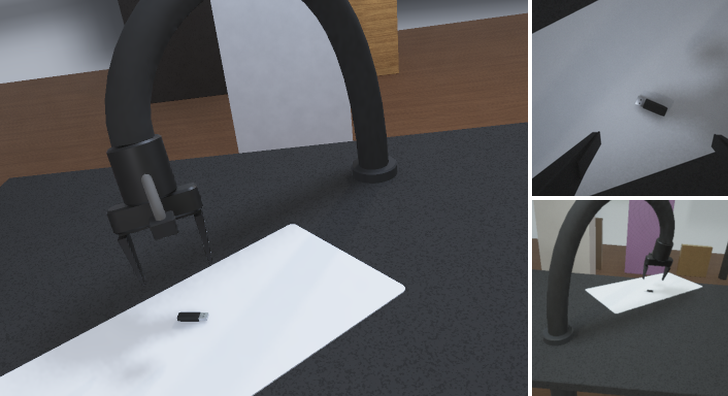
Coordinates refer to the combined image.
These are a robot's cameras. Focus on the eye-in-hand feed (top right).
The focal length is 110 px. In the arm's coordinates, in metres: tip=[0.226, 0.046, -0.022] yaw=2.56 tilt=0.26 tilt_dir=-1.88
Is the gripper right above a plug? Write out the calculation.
Plug: pixel (651, 106)
Where the gripper would land: (655, 118)
Error right in the image ~ -0.005 m
Error up in the image ~ 0.019 m
Image right, in the arm's axes = (cos(yaw), sin(yaw)) = (cos(2.56), sin(2.56)) = (-0.836, 0.549)
Image up, in the arm's axes = (-sin(yaw), cos(yaw)) = (-0.549, -0.836)
Move = error right * image right + error up * image up = -0.005 * (-0.836, 0.549) + 0.019 * (-0.549, -0.836) = (-0.006, -0.019) m
Goal = tip + move = (0.226, 0.046) + (-0.006, -0.019) = (0.220, 0.027) m
Distance to move = sqrt((-0.006)**2 + (-0.019)**2) = 0.01992 m
Lined up (within 0.02 m)? 0.01992 < 0.02, so yes
